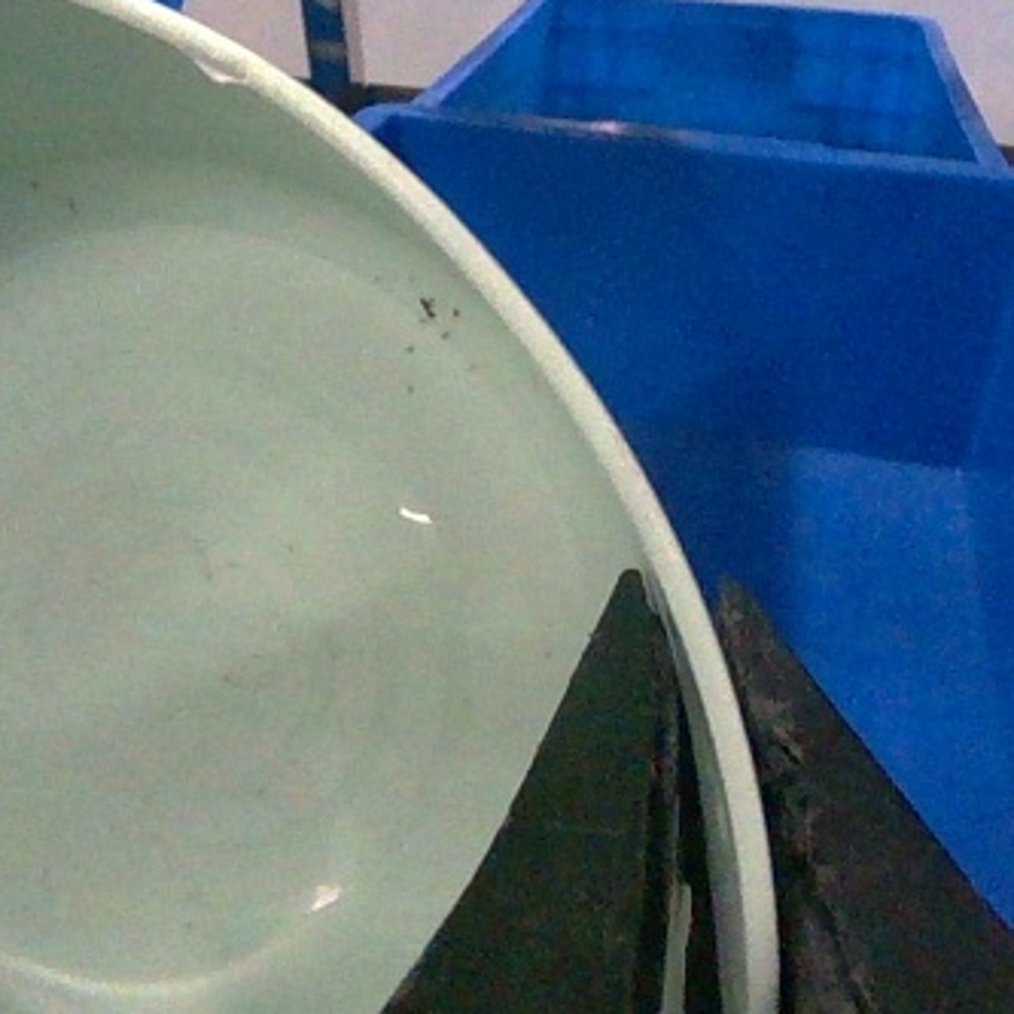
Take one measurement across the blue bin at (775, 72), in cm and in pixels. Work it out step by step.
Physical size ≈ 32.6 cm
Edge pixels: (482, 43), (967, 92)
Size in pixels = √((967 - 482)² + (92 - 43)²) = 487 px
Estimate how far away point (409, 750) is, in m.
0.113
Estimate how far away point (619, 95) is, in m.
1.040
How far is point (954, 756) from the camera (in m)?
0.486
